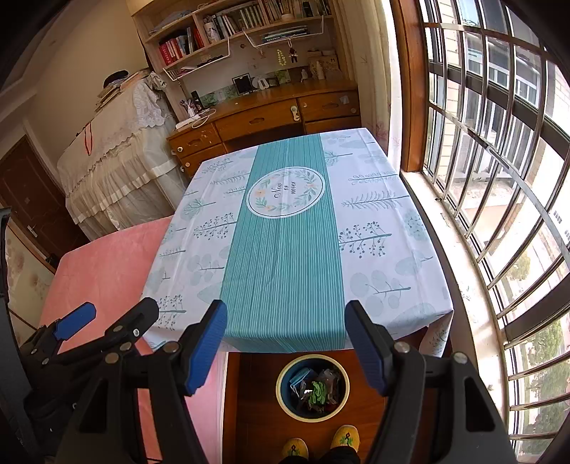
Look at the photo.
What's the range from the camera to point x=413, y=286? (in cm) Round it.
roughly 32 cm
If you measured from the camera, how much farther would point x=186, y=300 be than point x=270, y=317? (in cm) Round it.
roughly 6 cm
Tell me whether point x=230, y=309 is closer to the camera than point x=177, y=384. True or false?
false
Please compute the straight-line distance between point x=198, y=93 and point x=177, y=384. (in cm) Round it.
roughly 184 cm
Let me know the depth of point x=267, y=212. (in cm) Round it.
roughly 51 cm
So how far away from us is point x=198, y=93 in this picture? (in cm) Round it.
roughly 129 cm
